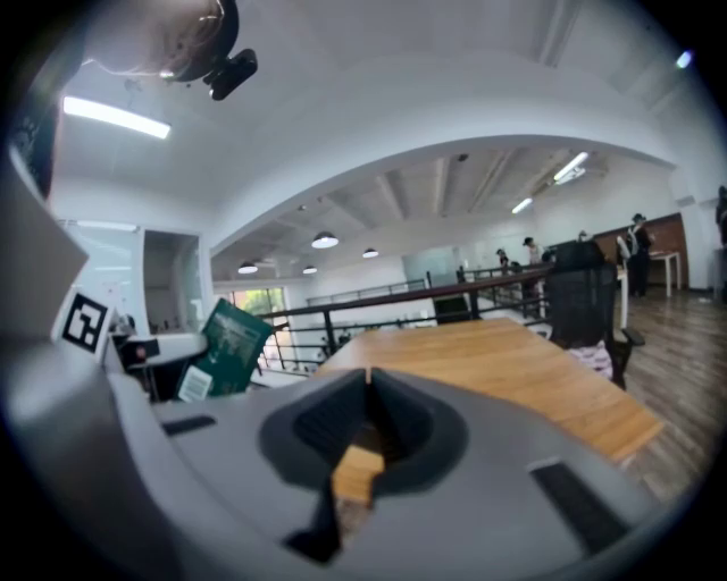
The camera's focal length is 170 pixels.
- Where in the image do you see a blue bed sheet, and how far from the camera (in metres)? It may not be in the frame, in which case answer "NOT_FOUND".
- NOT_FOUND
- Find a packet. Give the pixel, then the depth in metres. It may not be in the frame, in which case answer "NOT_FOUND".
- (231, 345), 0.20 m
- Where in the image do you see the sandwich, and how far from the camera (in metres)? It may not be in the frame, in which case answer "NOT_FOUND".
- NOT_FOUND
